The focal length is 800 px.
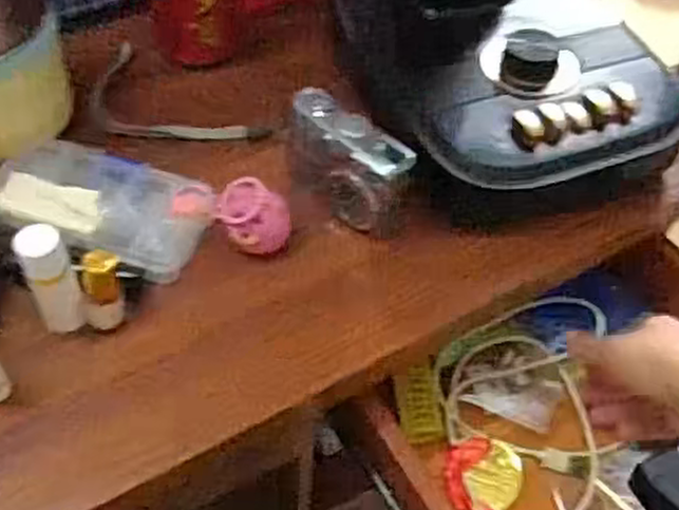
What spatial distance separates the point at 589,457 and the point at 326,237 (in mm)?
239

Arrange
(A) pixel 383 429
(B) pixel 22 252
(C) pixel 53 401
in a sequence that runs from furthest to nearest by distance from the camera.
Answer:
(A) pixel 383 429, (C) pixel 53 401, (B) pixel 22 252

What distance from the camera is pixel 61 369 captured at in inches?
17.29

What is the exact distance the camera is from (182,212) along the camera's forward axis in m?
0.475

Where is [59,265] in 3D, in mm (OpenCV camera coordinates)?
(-140, 5, 400)

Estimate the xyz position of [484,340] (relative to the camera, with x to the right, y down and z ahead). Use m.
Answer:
(0.107, 0.063, 0.589)

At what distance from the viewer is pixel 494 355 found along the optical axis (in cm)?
58.5

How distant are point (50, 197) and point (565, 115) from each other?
0.318 metres

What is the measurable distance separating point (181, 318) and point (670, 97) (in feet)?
1.123

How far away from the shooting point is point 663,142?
1.634ft

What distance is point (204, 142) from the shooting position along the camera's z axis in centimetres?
53.6

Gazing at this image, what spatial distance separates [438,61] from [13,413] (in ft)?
1.198

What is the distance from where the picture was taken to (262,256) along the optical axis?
1.603ft

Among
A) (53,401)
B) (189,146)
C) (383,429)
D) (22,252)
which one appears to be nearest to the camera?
(22,252)

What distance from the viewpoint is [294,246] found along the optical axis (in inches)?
19.33

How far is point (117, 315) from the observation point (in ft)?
1.481

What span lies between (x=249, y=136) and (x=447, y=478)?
264 millimetres

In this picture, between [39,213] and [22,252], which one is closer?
[22,252]

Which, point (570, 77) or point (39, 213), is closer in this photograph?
point (39, 213)

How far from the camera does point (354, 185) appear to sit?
472 millimetres

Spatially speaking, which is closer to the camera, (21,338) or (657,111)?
(21,338)

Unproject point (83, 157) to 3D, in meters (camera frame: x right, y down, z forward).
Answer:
(-0.165, -0.063, 0.514)

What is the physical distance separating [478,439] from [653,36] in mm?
1516
